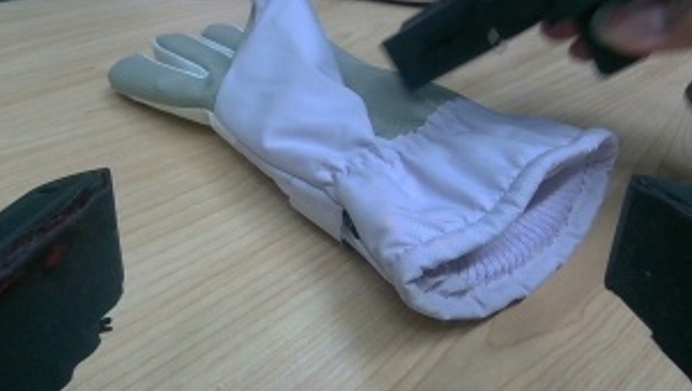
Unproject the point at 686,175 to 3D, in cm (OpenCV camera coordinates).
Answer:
(15.4, -0.9, 23.5)

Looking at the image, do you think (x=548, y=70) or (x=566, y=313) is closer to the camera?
(x=566, y=313)

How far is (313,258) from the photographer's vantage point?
0.601ft

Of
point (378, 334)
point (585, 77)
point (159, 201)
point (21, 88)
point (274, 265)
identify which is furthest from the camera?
point (585, 77)

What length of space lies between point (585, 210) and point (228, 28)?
22.2cm

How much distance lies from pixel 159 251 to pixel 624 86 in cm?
28.1

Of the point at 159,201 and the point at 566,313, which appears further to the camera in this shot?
the point at 159,201

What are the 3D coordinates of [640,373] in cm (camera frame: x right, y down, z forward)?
(8.6, 5.2, 15.2)

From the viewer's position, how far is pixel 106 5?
409 millimetres

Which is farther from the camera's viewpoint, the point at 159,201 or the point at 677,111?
the point at 677,111

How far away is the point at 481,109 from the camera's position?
8.14 inches

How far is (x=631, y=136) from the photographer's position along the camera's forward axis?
260mm

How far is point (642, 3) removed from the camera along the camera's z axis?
0.515 ft

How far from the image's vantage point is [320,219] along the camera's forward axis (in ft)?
0.607

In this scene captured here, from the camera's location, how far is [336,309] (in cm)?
16.5

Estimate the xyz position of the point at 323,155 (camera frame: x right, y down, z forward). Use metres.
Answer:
(-0.009, -0.014, 0.179)

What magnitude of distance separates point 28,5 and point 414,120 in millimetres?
389

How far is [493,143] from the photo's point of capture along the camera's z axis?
0.177 metres

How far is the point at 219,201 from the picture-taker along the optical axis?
20.6cm

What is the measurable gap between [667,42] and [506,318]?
10.1cm

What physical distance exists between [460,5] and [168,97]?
0.145m

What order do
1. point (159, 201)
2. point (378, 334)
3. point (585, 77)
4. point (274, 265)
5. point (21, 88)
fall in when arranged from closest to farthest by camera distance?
1. point (378, 334)
2. point (274, 265)
3. point (159, 201)
4. point (21, 88)
5. point (585, 77)

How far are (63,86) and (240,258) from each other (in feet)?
0.615
